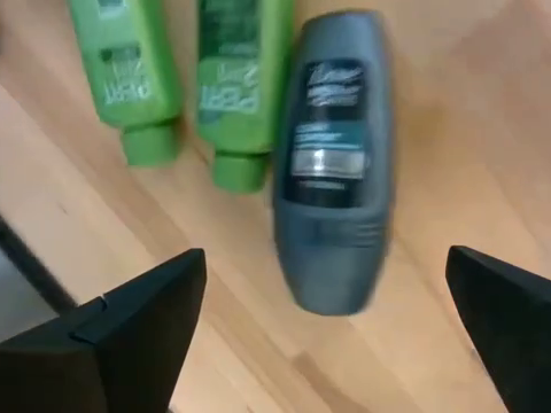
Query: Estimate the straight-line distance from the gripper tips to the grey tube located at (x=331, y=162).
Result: ~0.038 m
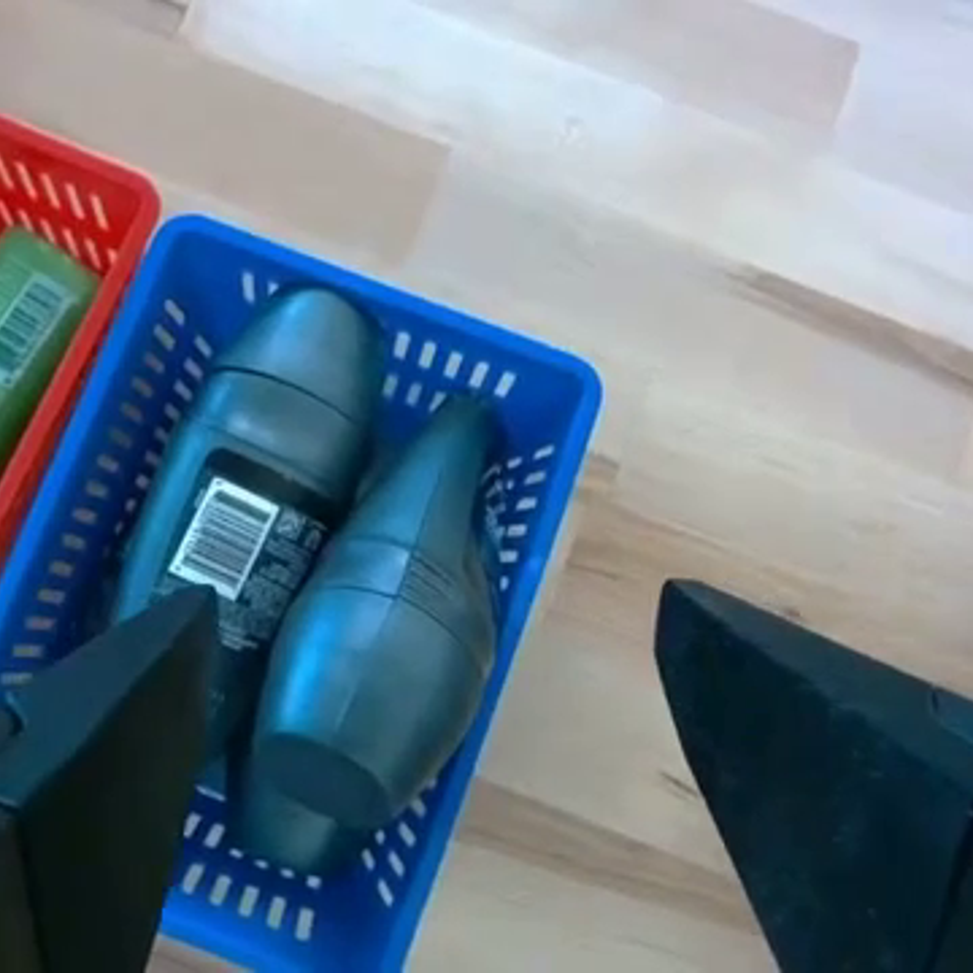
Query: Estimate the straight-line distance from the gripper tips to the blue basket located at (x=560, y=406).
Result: ~0.112 m
